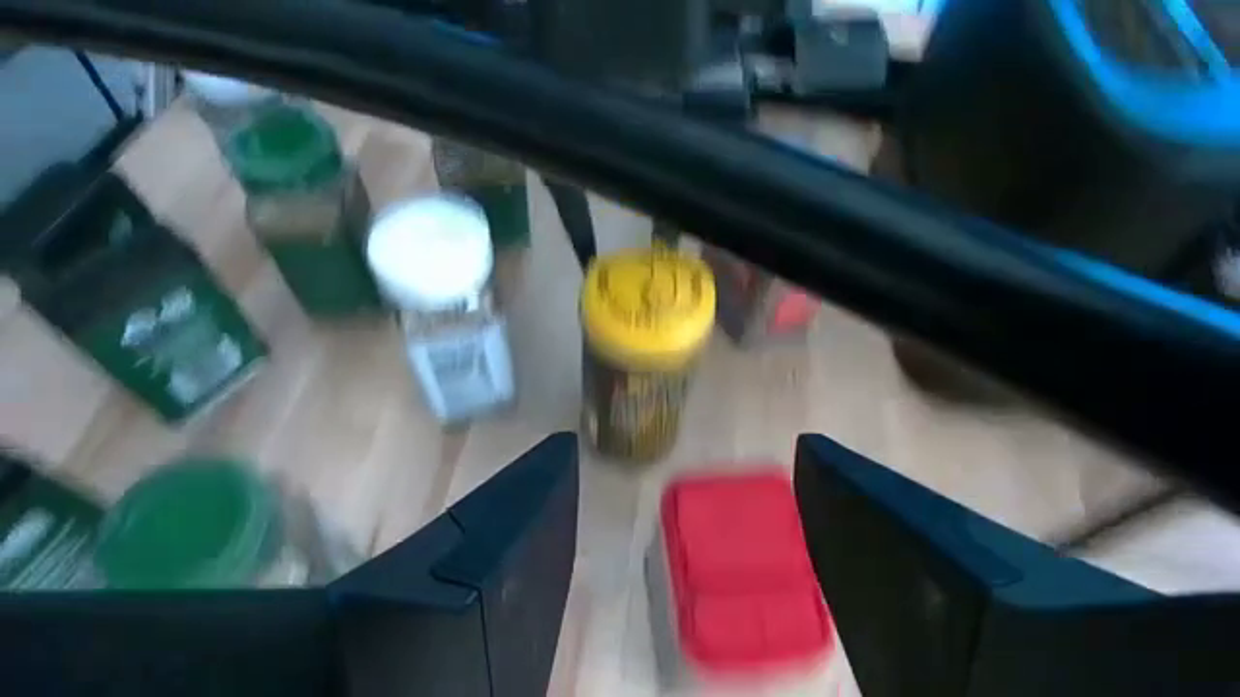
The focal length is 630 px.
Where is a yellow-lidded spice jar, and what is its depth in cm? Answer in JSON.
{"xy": [648, 289], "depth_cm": 21.7}
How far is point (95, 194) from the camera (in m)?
0.27
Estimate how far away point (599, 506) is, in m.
0.29
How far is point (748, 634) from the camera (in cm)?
18.5
